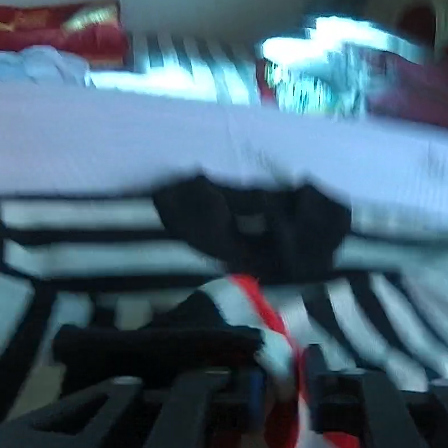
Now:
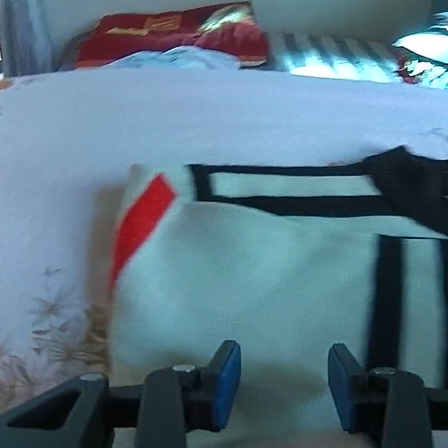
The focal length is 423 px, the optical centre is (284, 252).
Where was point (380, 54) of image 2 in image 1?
[241, 57]
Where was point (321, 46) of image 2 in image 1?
[183, 48]
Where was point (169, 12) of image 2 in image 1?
[38, 7]
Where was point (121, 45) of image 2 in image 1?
out of view
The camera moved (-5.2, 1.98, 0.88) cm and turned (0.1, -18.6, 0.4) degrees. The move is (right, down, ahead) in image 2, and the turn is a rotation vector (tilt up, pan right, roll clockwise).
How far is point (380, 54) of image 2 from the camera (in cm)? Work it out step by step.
Same point in image 1: (241, 57)
Lens distortion: too large to triangulate
Depth: about 144.9 cm
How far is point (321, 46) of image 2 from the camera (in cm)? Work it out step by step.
Same point in image 1: (183, 48)
Lens distortion: too large to triangulate
Depth: about 145.6 cm
